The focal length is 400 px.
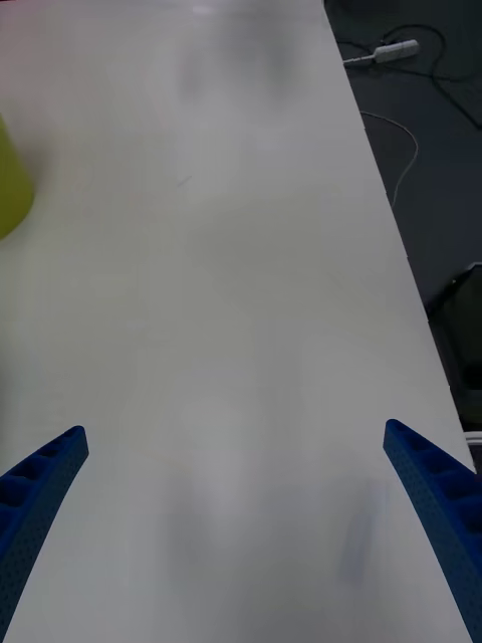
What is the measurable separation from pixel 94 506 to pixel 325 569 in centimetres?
19.1

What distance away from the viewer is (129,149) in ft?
1.69

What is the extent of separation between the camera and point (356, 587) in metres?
0.30

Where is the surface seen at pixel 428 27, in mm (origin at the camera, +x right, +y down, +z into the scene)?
(1137, -1785, 2359)

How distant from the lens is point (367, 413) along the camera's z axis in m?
0.35

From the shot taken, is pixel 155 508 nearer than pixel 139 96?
Yes

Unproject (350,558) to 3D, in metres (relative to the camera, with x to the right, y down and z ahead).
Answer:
(0.087, 0.183, 0.305)

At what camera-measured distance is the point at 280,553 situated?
307mm

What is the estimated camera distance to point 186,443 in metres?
0.35

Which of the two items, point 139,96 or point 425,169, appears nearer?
point 139,96

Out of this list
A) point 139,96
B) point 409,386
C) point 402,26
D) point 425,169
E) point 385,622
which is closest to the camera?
point 385,622

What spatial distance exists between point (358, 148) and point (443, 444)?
372mm

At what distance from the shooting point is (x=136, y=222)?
458 mm

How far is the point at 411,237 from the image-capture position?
1.69 metres

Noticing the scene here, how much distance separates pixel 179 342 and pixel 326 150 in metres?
0.32

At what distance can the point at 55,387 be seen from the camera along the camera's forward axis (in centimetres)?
37.1

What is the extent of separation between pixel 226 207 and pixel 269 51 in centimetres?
32.4

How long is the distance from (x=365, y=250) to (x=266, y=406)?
20.7cm

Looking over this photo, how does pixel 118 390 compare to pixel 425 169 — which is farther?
pixel 425 169

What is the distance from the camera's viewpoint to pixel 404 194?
1.80m

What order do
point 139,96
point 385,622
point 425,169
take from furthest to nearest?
point 425,169 > point 139,96 > point 385,622

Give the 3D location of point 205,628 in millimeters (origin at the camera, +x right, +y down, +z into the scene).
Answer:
(-25, 223, 286)

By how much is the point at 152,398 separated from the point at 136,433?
0.03 meters
